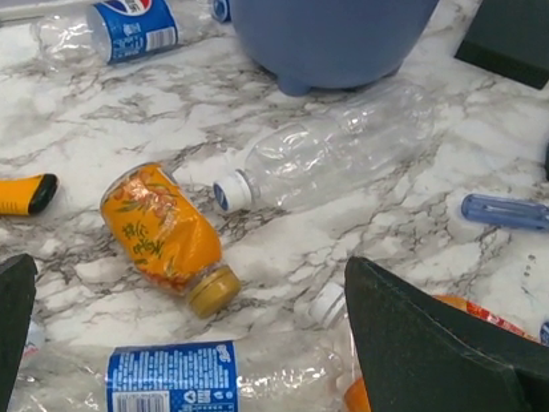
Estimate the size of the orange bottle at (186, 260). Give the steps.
True size ≈ 12.0 cm
Endpoints: (117, 180), (225, 305)
Size in pixels = √((225 - 117)² + (305 - 180)²) = 165 px
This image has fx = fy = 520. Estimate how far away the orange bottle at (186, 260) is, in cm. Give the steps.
Depth = focal length × true size / size in pixels = 520 × 12.0 / 165 = 37.8 cm
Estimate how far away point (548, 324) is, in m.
0.368
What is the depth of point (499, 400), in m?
0.070
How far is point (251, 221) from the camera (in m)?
0.445
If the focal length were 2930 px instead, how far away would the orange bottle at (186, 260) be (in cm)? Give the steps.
Depth = focal length × true size / size in pixels = 2930 × 12.0 / 165 = 213.1 cm
